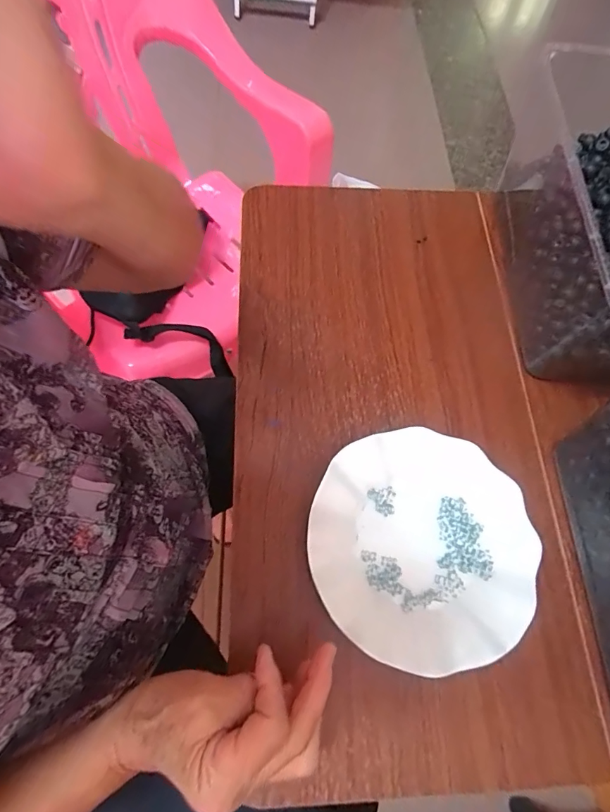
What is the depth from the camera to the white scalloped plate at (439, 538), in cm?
34.9
